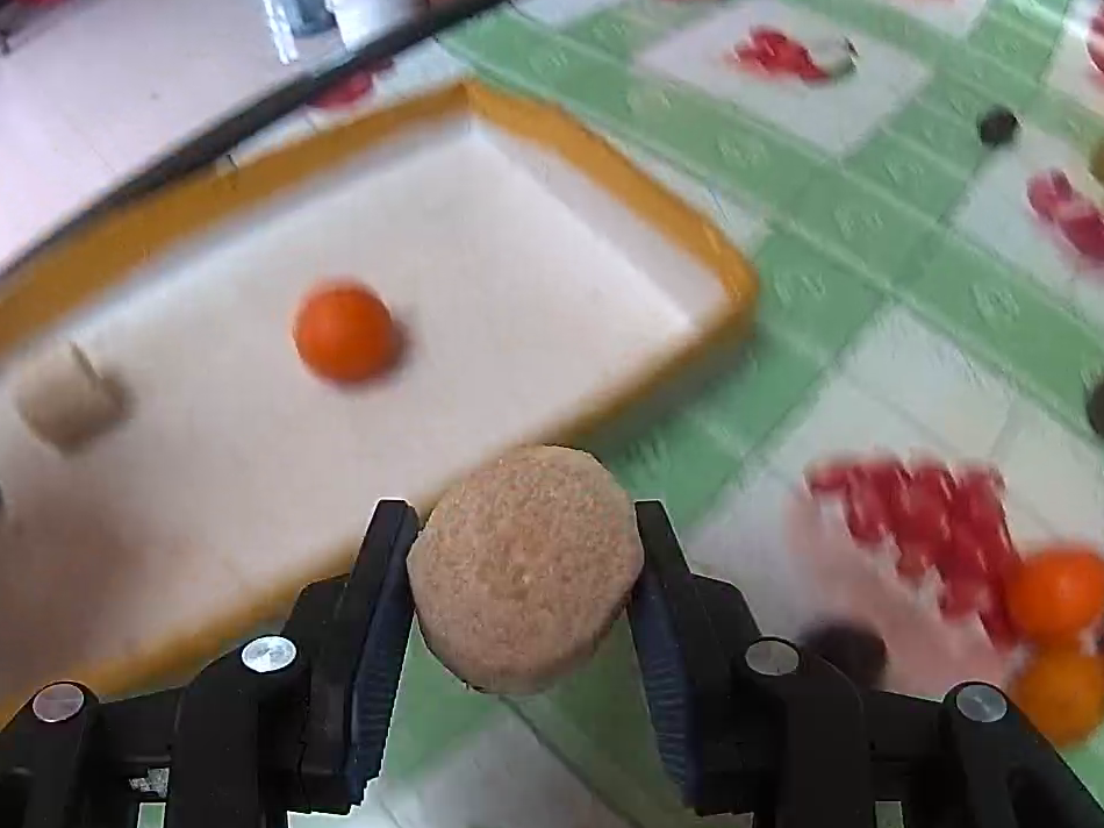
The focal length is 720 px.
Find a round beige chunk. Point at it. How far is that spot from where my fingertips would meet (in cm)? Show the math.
Where the fingertips would meet: pixel (517, 532), depth ≈ 12.9 cm
Round beige chunk: pixel (527, 558), depth ≈ 10.1 cm
Ahead = object depth - fingertip depth = 10.1 - 12.9 = -2.8 cm
Right of the fingertips ≈ 0.1 cm
Down from the fingertips ≈ -0.4 cm
Total distance = sqrt(ahead^2 + right^2 + down^2) = sqrt((-2.8)^2 + 0.1^2 + (-0.4)^2) = 2.8 cm
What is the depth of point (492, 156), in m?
0.322
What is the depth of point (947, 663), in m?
0.164
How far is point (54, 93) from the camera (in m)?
2.177
